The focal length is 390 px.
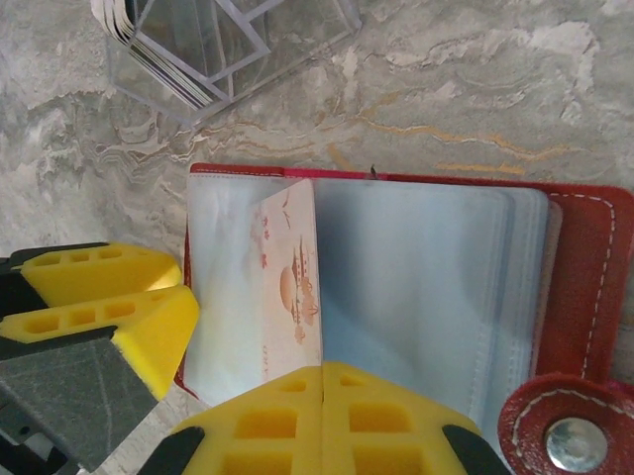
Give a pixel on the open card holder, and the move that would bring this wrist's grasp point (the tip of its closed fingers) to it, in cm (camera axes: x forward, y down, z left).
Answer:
(584,278), offset (-1.0, -2.7, -5.7)

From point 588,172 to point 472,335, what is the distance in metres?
0.045

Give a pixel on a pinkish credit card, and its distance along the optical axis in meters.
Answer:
(289, 268), 0.113 meters

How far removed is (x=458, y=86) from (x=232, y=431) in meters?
0.099

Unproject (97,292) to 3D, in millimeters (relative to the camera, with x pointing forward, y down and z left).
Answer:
(174, 25, 100)

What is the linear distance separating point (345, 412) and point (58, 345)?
9.8 cm

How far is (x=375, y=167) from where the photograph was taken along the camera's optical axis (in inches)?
4.74

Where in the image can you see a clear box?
(239, 50)

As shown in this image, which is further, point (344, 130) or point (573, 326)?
point (344, 130)

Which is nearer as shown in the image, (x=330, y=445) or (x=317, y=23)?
(x=330, y=445)

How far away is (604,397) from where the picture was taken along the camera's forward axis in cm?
6.0

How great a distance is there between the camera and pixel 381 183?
4.15 inches

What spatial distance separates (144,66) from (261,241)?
0.071 m

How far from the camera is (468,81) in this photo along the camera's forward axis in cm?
10.2

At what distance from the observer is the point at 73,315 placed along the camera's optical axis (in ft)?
0.438

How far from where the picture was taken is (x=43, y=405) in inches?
4.74

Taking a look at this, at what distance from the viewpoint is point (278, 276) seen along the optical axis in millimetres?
119

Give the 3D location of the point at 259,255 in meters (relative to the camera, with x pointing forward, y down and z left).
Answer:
(0.132, 0.006, 0.020)

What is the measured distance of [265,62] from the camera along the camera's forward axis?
151mm

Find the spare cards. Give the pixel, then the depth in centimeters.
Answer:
(130, 34), 11.5 centimeters

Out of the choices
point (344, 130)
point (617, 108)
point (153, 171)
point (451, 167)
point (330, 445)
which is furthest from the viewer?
point (153, 171)
